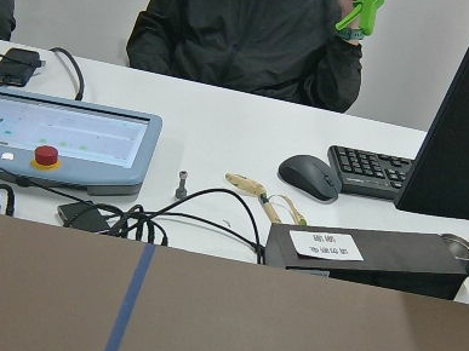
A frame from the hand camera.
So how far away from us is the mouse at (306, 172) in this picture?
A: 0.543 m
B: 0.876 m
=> B: 0.876 m
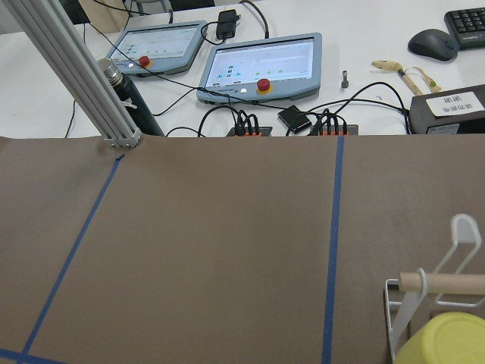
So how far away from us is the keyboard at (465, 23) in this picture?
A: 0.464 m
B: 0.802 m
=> B: 0.802 m
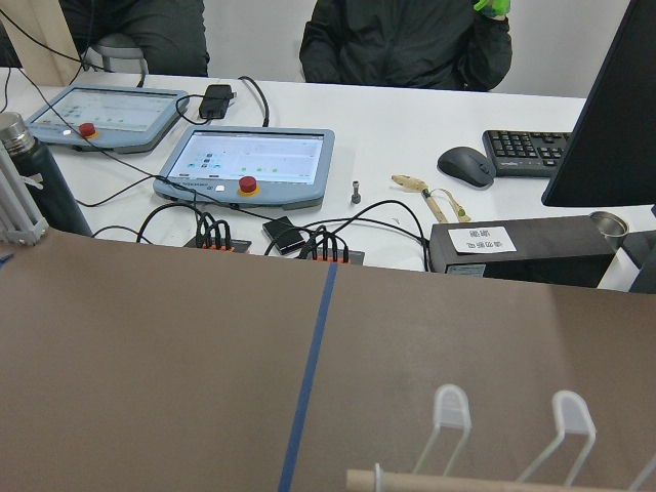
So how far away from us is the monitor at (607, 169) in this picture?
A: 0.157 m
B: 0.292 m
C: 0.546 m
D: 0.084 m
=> C: 0.546 m
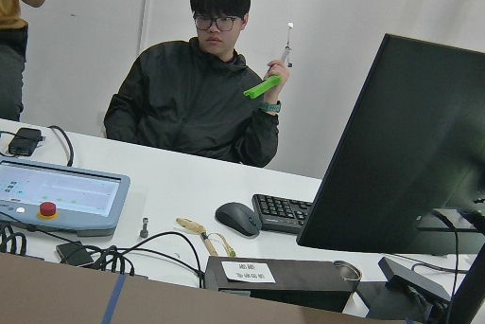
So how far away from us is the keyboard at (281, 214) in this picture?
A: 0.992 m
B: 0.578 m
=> A: 0.992 m
